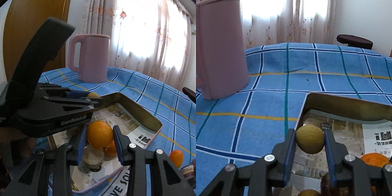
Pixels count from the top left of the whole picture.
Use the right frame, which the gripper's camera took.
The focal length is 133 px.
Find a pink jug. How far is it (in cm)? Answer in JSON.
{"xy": [212, 46], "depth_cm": 18.5}
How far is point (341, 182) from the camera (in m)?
0.06
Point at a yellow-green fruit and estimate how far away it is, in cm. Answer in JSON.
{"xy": [310, 139], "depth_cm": 10.6}
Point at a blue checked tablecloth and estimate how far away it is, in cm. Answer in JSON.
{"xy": [270, 72], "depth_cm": 33.5}
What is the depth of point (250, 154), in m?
0.15
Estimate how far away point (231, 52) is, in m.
0.22
